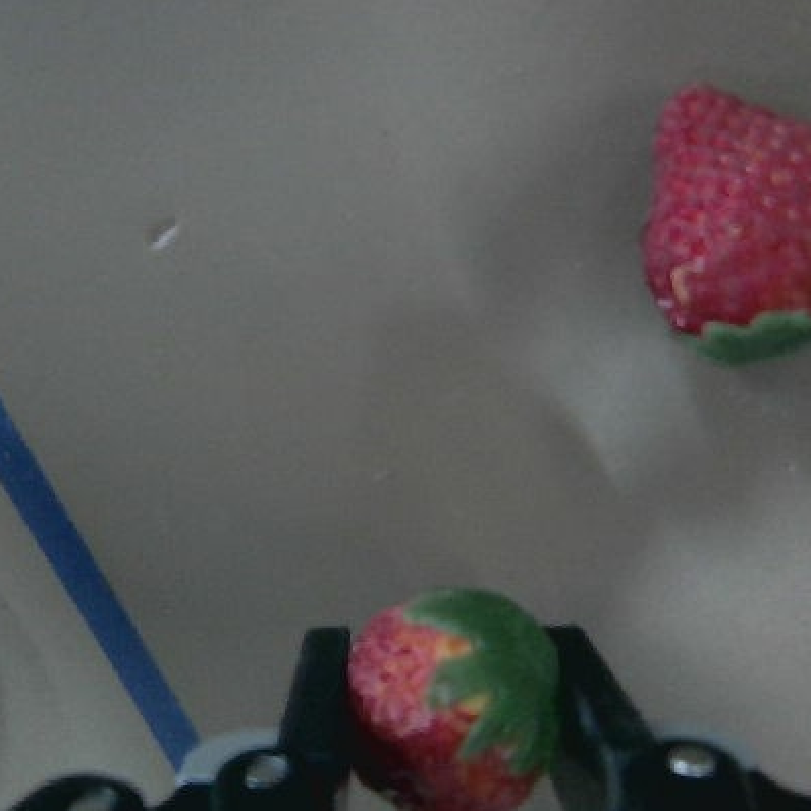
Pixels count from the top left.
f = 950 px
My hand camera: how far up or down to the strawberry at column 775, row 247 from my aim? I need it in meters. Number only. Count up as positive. +0.074
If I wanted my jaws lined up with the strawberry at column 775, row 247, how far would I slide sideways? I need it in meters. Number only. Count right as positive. +0.034
